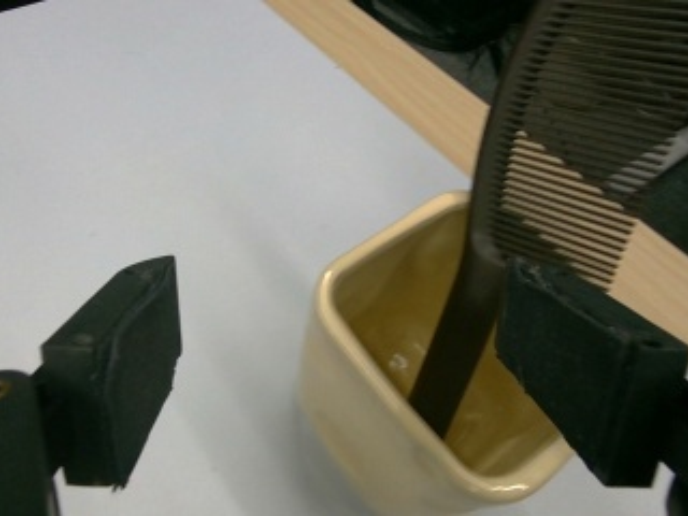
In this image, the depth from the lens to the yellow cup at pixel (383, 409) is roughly 131 millimetres.
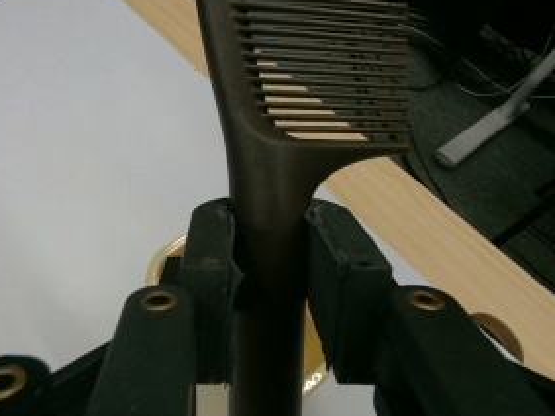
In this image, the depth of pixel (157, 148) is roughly 346 millimetres.
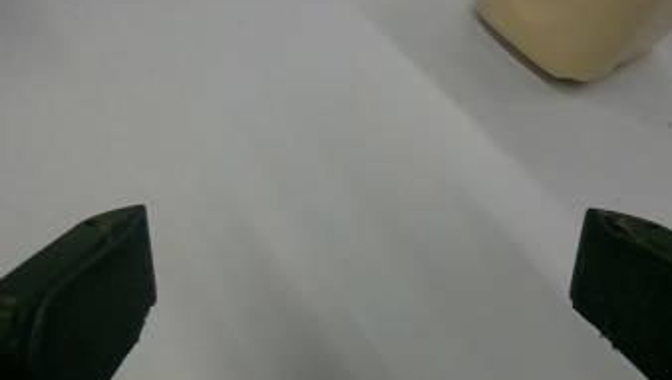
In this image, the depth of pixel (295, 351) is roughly 154 millimetres.
